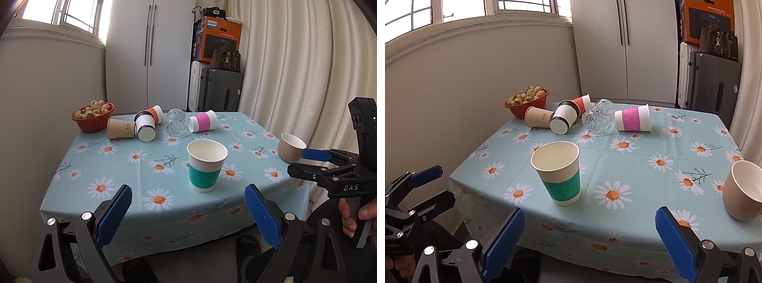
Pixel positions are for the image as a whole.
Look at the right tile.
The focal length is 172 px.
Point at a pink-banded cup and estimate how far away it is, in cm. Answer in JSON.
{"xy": [633, 121], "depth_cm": 41.4}
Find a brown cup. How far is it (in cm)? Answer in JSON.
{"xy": [537, 117], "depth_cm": 49.2}
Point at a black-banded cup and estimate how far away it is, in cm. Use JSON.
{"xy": [564, 117], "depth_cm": 45.8}
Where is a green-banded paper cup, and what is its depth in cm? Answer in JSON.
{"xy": [560, 173], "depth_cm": 23.2}
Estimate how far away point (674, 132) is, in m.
0.43
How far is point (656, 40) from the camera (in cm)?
117.4
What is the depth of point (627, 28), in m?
1.19
